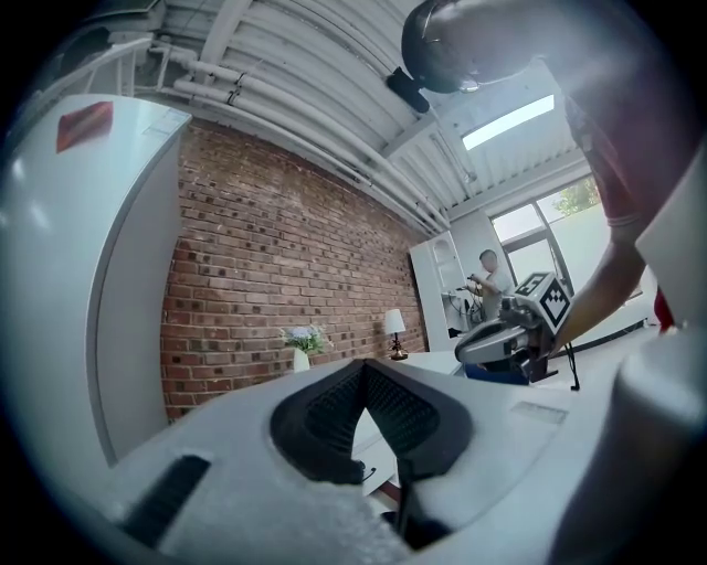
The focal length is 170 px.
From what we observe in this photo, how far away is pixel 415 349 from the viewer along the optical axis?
1643mm

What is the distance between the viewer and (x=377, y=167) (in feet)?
5.176

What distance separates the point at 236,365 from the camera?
0.628m

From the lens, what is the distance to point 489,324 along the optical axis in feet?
0.783

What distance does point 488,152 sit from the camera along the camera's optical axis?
1.581 m

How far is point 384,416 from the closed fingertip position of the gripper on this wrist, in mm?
40

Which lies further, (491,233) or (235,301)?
(491,233)

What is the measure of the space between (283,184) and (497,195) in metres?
3.209

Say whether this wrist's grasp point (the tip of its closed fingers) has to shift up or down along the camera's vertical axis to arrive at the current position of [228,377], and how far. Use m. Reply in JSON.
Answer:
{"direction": "down", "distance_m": 0.386}

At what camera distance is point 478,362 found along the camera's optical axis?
0.193 m

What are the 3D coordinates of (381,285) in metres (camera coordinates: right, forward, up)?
(0.232, 1.540, -0.038)

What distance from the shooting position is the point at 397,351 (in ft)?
3.921

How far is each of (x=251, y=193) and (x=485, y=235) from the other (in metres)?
3.253

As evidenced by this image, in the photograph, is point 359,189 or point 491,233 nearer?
point 359,189

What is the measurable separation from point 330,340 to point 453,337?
1354 mm

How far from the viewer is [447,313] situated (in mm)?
1885

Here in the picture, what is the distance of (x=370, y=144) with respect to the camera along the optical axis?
1.559 m

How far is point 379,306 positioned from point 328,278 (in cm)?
54.0

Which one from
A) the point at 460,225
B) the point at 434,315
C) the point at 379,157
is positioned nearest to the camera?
the point at 379,157

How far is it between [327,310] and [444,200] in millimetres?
2777

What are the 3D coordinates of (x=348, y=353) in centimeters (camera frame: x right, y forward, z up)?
(-5.5, 107.2, -49.0)

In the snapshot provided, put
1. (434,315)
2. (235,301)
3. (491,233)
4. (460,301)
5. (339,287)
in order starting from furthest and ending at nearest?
(491,233), (460,301), (434,315), (339,287), (235,301)

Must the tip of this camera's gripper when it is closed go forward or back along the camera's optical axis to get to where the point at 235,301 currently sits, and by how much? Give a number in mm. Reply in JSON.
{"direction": "forward", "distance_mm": 601}

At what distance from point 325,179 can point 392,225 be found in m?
1.019

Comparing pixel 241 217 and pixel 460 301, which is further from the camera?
pixel 460 301

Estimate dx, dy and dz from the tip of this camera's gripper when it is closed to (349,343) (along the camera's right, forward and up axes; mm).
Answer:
(-56, 995, -378)

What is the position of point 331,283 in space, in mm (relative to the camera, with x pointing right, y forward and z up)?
(-172, 1153, -13)
